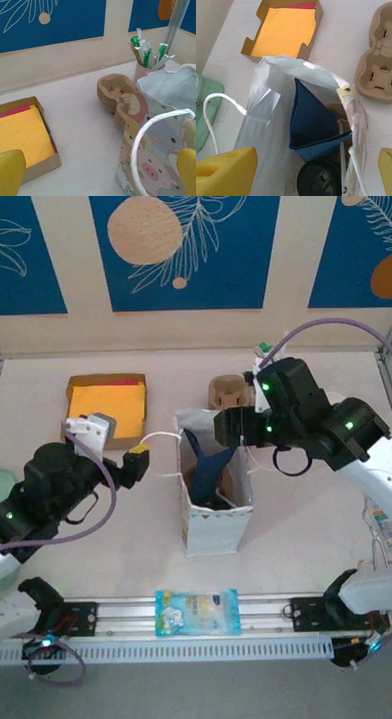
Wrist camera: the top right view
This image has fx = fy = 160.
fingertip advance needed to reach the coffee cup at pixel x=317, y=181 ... 12 centimeters
